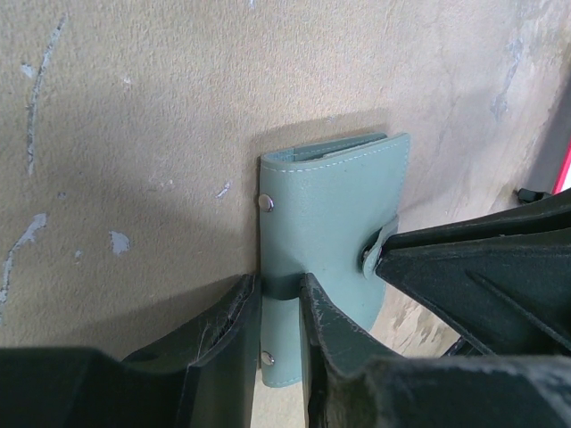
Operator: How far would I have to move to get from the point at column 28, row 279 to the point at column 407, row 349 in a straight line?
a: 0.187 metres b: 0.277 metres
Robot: b
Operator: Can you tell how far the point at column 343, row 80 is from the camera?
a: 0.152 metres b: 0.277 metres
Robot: a
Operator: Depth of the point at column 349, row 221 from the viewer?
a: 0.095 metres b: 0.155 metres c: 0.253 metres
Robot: b
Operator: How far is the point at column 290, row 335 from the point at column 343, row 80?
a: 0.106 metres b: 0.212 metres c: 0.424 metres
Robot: a
